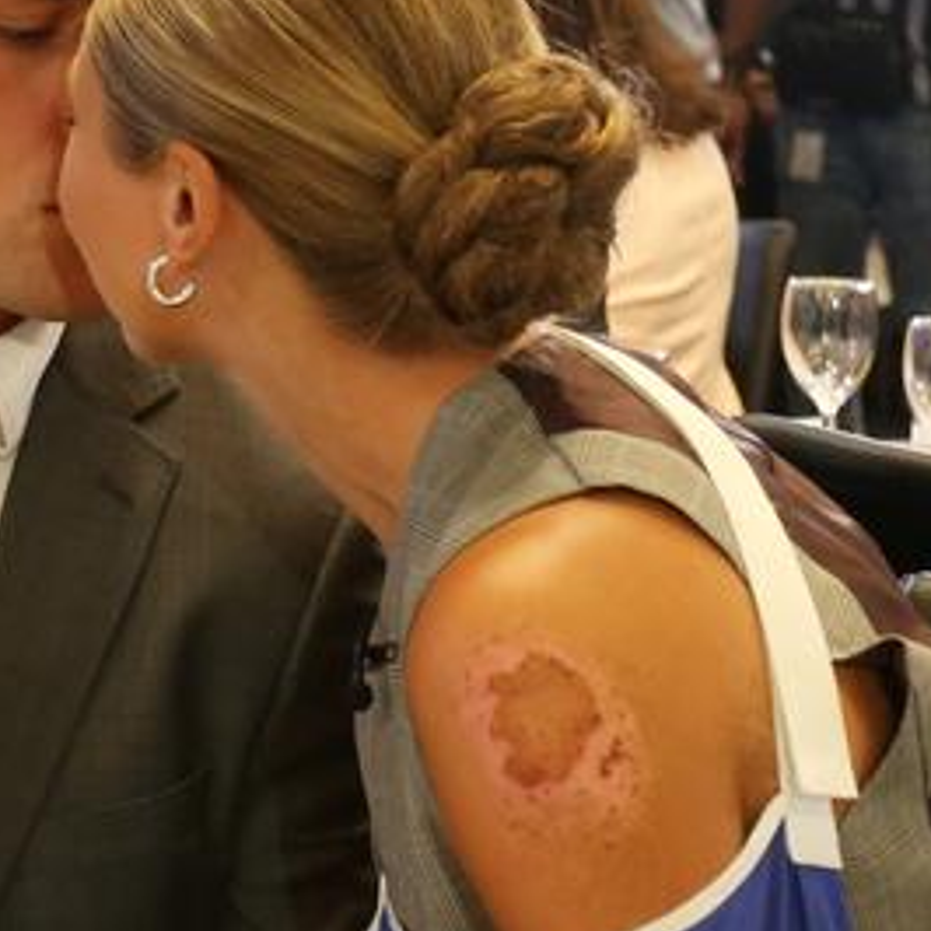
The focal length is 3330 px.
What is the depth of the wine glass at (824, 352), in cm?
399.2
